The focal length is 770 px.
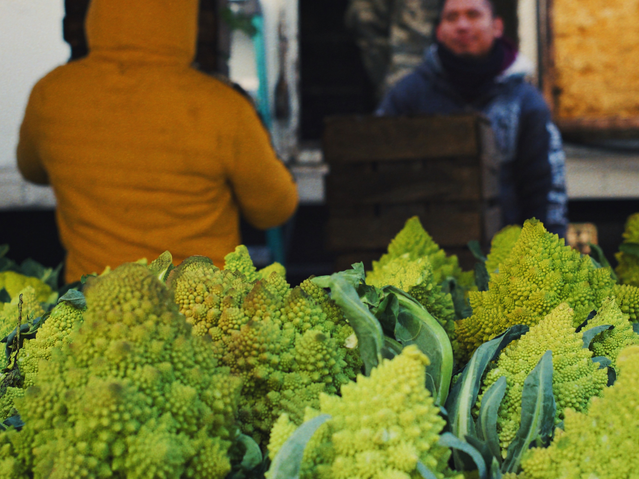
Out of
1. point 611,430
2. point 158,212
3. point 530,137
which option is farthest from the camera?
point 530,137

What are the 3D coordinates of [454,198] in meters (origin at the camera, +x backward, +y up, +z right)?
(-2.45, 0.13, 0.43)

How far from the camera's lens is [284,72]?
4777 mm

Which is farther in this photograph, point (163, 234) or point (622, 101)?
point (622, 101)

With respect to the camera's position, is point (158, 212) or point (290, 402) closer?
point (290, 402)

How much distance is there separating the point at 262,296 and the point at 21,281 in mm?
833

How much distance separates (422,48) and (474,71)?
1.86 meters

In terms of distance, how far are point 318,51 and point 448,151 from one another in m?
4.29

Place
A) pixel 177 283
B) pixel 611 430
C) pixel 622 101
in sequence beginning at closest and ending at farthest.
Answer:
pixel 611 430, pixel 177 283, pixel 622 101

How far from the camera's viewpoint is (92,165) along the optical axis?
6.65ft

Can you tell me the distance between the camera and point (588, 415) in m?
0.80

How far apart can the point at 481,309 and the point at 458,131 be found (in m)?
1.46

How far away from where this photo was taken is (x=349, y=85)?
254 inches

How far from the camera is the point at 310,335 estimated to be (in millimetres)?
876

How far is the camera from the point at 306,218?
514cm

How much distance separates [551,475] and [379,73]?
4.87 metres

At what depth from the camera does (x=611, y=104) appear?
4.41 metres

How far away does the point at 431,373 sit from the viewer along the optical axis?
0.95 meters

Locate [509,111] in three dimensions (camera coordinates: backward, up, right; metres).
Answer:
(-3.03, 0.50, 0.75)

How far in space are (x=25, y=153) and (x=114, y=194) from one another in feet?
1.11

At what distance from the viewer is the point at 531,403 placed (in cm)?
86

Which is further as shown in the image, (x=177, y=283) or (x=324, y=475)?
(x=177, y=283)

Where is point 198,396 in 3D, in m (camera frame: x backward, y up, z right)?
(-0.78, -0.16, -0.12)
